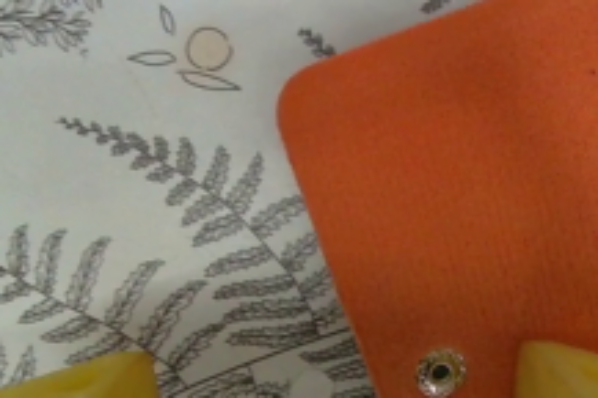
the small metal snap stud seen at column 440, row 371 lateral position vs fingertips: Right: 16 millimeters.
